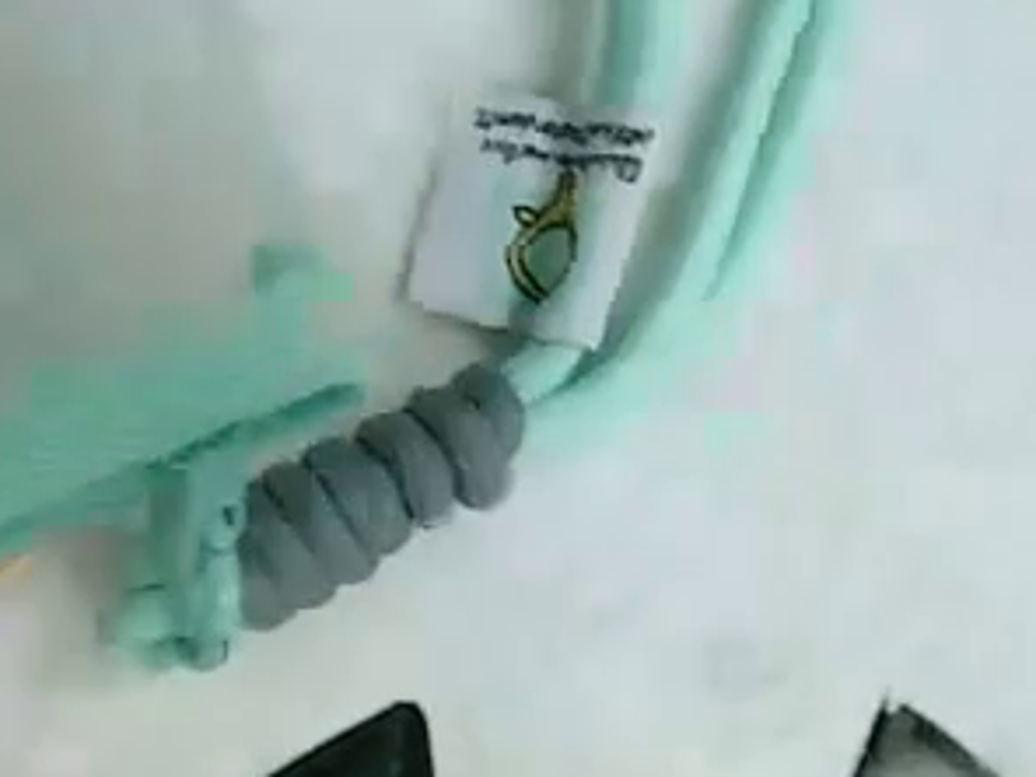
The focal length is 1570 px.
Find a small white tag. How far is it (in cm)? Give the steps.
Location: (540, 187)
Edges: (503, 326), (561, 107)
Span in the image = √((561 - 503)² + (326 - 107)²) = 227 px
Physical span ≈ 3.1 cm
Depth = focal length · physical span / span in the image = 1570 · 3.1 / 227 = 21.4 cm
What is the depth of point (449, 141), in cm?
21.3
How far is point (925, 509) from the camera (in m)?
0.224
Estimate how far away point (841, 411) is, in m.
0.222
